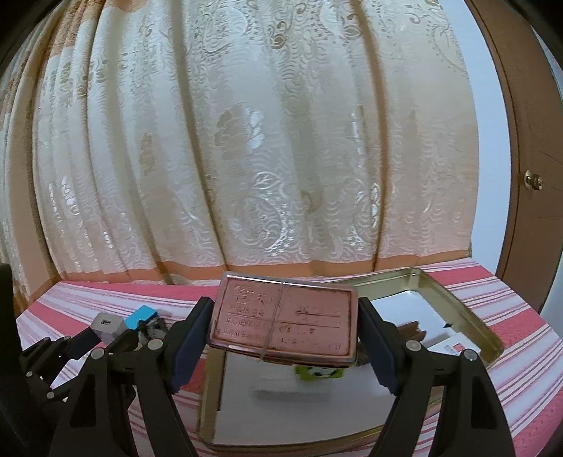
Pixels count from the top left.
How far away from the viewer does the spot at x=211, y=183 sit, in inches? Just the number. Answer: 13.9
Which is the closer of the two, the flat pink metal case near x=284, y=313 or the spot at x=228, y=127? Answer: flat pink metal case near x=284, y=313
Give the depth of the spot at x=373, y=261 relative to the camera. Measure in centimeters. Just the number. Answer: 37.6
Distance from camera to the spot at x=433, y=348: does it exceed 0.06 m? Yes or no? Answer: yes
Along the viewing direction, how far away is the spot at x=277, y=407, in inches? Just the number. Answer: 6.0
